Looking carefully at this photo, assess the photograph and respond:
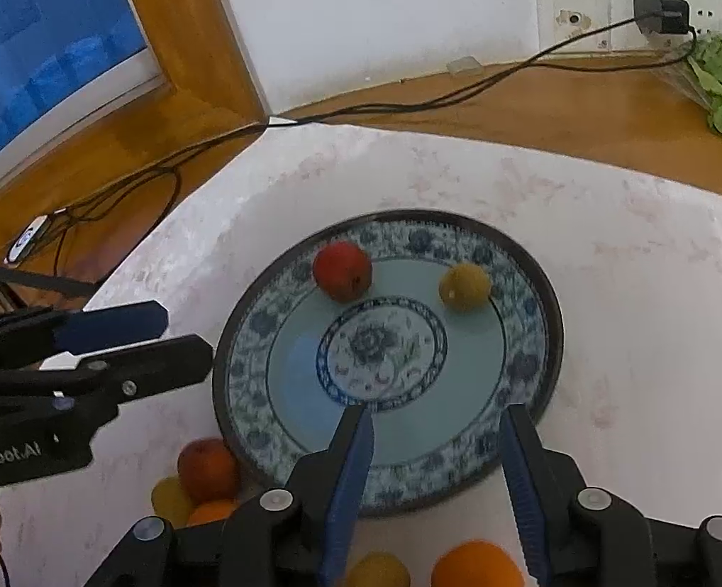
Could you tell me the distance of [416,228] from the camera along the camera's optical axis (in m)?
0.256

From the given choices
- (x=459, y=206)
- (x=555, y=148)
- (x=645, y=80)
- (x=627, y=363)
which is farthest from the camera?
(x=645, y=80)

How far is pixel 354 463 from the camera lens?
9.6 cm

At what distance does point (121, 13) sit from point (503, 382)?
2.687 ft

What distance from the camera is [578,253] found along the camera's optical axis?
0.742ft

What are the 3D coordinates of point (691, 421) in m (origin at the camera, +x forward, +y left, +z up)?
(0.145, -0.143, -0.057)

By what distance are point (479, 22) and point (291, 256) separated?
1.160 feet

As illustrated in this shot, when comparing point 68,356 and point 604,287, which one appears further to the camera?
point 68,356

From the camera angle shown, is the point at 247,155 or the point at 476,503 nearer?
the point at 476,503

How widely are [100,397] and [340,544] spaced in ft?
0.305

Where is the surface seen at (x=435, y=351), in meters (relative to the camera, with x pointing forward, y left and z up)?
(0.208, -0.036, -0.028)

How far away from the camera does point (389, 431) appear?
188mm

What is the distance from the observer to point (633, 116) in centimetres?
31.2

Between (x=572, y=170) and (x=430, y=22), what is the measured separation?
26.3 cm

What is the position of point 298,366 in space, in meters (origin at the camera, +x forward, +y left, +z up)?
(0.226, 0.034, -0.038)

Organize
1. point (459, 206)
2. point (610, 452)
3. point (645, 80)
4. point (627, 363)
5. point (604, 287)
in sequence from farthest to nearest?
1. point (645, 80)
2. point (459, 206)
3. point (604, 287)
4. point (627, 363)
5. point (610, 452)

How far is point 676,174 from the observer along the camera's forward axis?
9.92 inches

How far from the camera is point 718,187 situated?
0.760 ft

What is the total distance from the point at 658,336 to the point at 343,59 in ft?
1.416

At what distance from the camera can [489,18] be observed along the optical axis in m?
0.401

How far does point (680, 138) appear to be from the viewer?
0.277 metres

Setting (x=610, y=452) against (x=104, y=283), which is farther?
(x=104, y=283)

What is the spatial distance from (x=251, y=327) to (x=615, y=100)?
374mm
